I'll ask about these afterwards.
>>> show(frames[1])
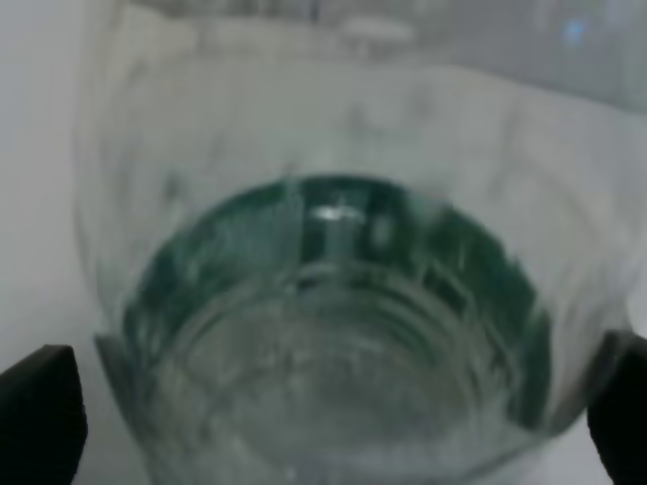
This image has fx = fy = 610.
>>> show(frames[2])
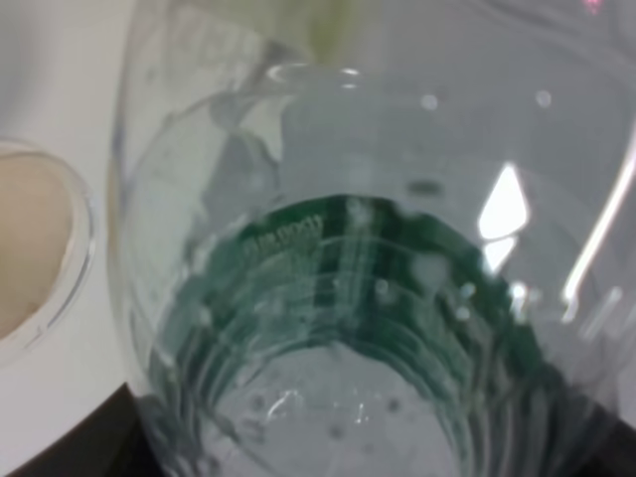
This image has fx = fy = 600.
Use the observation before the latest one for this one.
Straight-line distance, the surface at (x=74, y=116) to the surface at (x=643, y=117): 23.5 cm.
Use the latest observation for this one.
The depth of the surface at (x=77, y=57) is 30.5 cm.
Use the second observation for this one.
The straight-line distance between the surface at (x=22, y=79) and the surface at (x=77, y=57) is 3.5 cm.
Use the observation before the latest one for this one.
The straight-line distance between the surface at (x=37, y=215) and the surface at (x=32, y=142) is 3.5 cm.
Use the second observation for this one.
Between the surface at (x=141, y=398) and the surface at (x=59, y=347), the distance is 23.4 cm.
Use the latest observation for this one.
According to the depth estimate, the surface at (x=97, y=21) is 31.0 cm from the camera.
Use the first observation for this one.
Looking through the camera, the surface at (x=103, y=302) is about 17.7 cm away.
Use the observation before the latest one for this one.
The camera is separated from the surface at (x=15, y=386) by 9.8 cm.
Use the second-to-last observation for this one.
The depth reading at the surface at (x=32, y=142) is 21.4 cm.
